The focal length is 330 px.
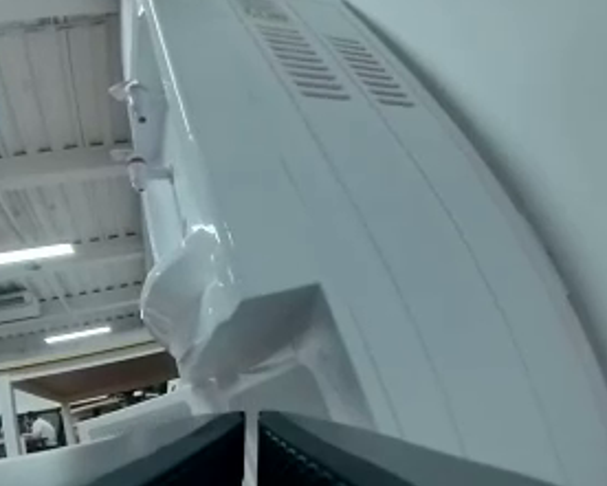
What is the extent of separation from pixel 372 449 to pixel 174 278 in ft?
0.543

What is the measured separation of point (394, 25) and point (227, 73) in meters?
0.275

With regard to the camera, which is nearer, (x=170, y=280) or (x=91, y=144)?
(x=170, y=280)

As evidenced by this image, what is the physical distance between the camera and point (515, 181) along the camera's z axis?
0.996 ft

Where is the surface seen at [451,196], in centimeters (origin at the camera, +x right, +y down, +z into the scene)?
(11.6, -3.6, 25.3)

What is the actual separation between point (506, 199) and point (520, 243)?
0.051 m

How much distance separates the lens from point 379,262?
0.613 feet

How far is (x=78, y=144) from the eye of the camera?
267.2 cm

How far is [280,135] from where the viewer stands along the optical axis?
212 mm

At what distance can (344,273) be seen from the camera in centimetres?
17.3

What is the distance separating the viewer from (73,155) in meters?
2.671

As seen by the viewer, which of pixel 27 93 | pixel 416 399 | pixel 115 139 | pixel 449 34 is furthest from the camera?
pixel 115 139

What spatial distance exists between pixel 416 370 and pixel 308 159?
0.138 metres

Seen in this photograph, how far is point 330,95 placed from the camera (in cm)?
26.2

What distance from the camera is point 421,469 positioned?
0.227 ft

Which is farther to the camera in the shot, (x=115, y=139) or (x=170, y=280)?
(x=115, y=139)

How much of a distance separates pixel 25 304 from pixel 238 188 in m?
5.511

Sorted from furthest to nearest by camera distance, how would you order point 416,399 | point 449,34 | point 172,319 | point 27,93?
point 27,93 → point 449,34 → point 172,319 → point 416,399

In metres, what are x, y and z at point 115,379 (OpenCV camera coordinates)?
(-0.995, 0.733, 1.522)

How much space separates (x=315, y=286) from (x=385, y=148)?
140 mm

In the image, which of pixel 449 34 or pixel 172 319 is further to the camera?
pixel 449 34

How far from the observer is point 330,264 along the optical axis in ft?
0.567

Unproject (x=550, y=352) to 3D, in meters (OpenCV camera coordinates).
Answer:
(0.183, 0.077, 0.212)
